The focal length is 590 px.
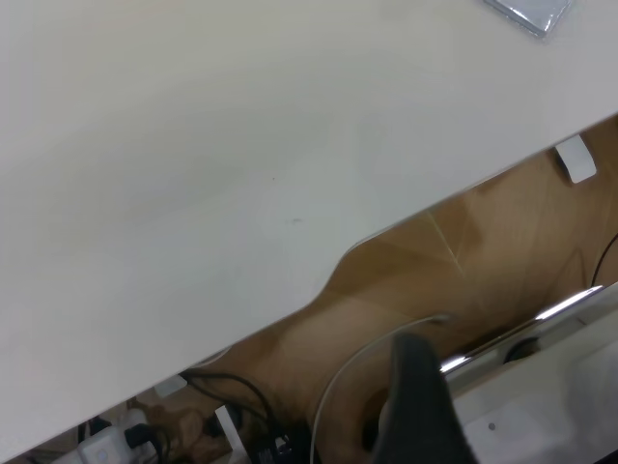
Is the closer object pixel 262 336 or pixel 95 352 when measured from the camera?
pixel 95 352

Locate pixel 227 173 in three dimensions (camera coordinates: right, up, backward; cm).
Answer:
(-6.6, 4.9, -44.2)

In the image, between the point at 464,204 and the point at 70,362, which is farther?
the point at 464,204

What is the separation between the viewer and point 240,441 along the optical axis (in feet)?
3.79

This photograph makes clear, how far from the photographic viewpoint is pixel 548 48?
1.536 feet

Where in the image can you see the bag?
(535, 11)

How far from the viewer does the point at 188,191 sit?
0.44 m

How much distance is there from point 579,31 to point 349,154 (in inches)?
8.25

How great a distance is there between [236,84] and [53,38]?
14.3 centimetres

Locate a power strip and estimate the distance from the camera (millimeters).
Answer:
[106, 440], 1092 millimeters

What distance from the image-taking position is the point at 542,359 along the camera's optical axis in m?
0.70

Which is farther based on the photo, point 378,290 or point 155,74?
point 378,290

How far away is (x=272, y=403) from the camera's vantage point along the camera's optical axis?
1186 millimetres

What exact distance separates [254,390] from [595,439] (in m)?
0.68

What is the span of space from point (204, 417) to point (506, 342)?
608 millimetres

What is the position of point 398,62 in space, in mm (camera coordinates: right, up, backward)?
(64, 138, -463)

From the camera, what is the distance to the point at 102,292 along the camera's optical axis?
0.42 meters

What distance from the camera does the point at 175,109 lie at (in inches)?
17.71

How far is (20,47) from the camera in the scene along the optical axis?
0.45m
